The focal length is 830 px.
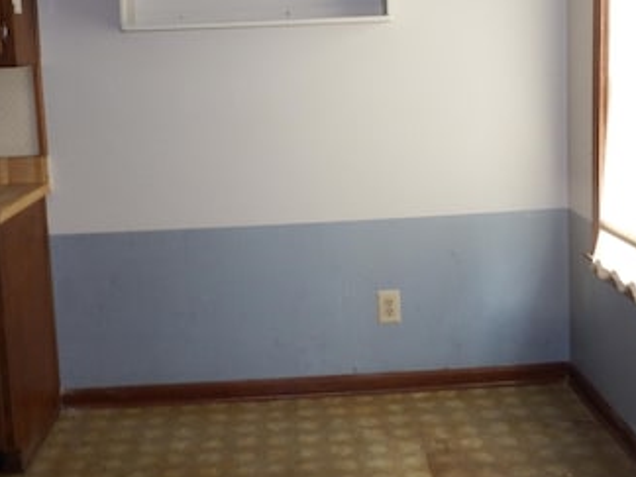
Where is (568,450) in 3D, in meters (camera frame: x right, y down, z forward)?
(0.84, 0.70, 2.88)

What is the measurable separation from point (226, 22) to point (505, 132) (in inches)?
45.5

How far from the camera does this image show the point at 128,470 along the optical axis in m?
2.87

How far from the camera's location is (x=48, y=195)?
3.17 metres

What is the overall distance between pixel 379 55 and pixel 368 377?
4.16ft

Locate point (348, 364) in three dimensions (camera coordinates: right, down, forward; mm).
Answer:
(120, 493, 3369)

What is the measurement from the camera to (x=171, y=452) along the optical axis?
2.98m

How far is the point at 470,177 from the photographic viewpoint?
128 inches

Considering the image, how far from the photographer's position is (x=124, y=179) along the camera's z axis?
3168 mm

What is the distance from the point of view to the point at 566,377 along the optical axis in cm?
341

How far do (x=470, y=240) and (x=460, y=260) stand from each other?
87mm

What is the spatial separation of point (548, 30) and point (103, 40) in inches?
66.7

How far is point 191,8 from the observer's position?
3.03m

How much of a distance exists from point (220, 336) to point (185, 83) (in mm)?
1000

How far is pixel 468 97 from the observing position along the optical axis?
318cm

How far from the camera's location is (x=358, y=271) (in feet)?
10.8

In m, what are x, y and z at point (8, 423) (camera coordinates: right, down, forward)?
(-1.00, 0.59, 2.75)

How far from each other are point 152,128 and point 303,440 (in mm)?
1269
